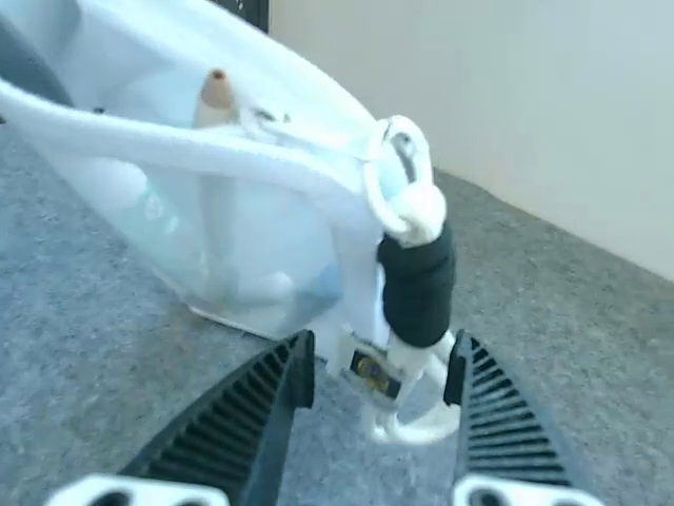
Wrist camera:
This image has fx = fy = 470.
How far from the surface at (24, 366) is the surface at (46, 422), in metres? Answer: 0.042m
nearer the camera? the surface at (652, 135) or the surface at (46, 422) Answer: the surface at (46, 422)
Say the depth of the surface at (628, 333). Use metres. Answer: 0.320m
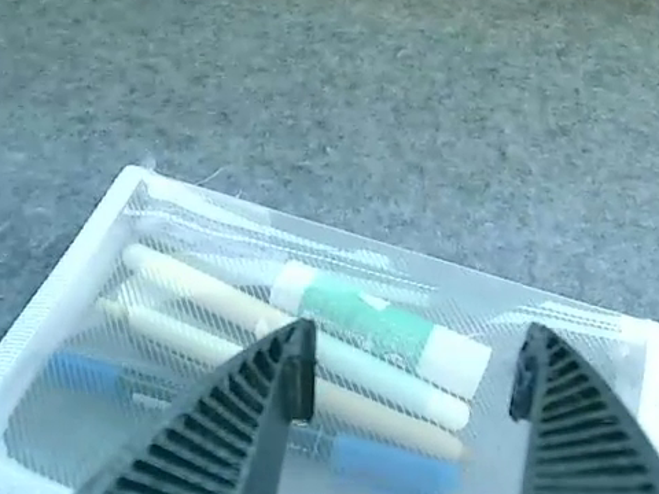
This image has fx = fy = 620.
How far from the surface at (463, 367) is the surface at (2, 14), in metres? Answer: 0.303m
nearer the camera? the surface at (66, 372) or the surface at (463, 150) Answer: the surface at (66, 372)
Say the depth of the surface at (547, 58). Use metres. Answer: 0.327m
